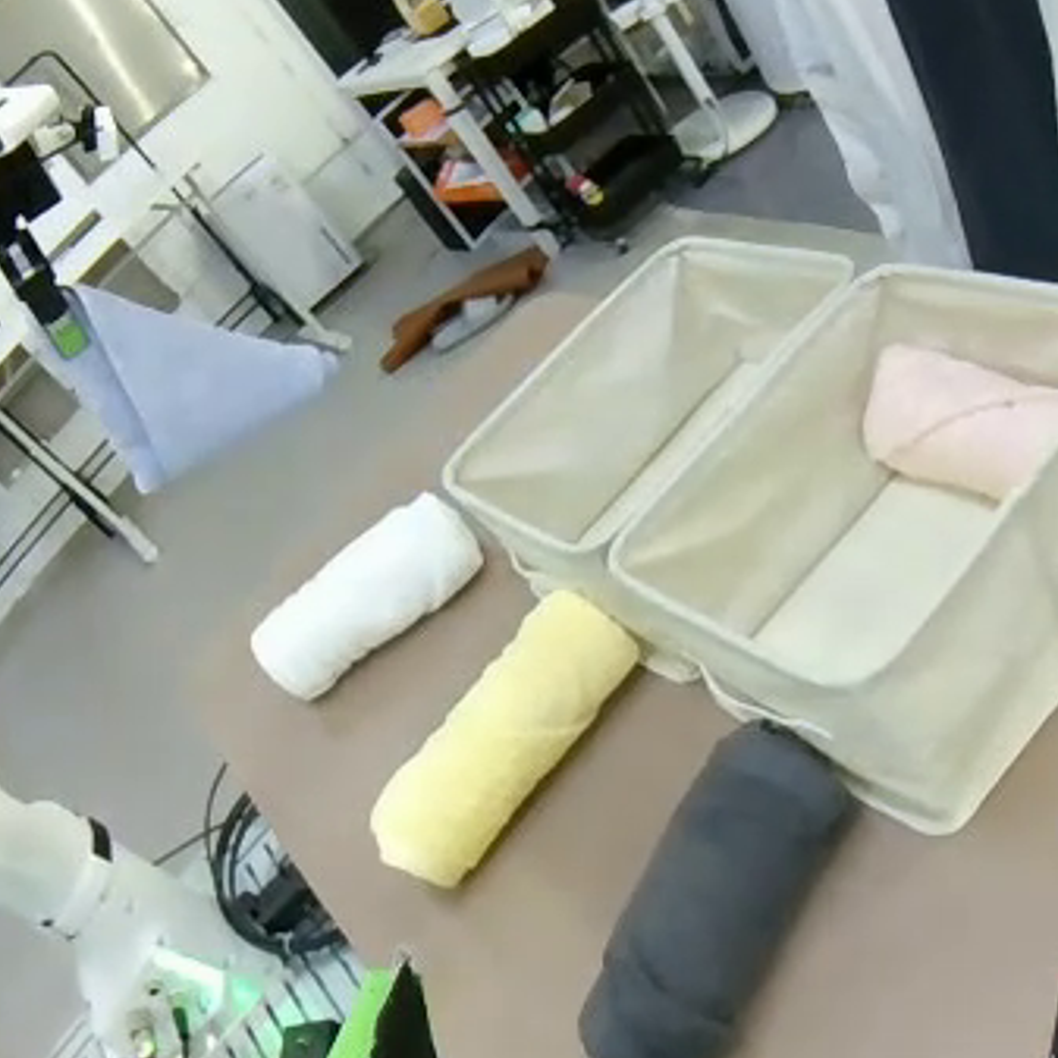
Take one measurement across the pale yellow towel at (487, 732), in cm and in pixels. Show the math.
True size ~ 7.5 cm
Opposite edges: (455, 706), (542, 777)
Size in pixels = sqrt((542 - 455)**2 + (777 - 706)**2) = 112 px
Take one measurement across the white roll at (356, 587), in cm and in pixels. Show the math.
True size ~ 8.6 cm
Opposite edges: (332, 557), (395, 635)
Size in pixels = sqrt((395 - 332)**2 + (635 - 557)**2) = 100 px
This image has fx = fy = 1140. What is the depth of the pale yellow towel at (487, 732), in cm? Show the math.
Depth = focal length * true size / size in pixels = 1140 * 7.5 / 112 = 76.3 cm
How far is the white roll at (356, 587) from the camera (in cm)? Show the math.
Depth = focal length * true size / size in pixels = 1140 * 8.6 / 100 = 98.0 cm
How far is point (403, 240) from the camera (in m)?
4.086
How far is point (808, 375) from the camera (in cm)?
70.9
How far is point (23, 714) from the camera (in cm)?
336.0
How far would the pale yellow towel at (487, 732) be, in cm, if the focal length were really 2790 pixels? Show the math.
Depth = focal length * true size / size in pixels = 2790 * 7.5 / 112 = 186.8 cm
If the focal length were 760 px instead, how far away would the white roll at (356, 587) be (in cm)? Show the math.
Depth = focal length * true size / size in pixels = 760 * 8.6 / 100 = 65.4 cm
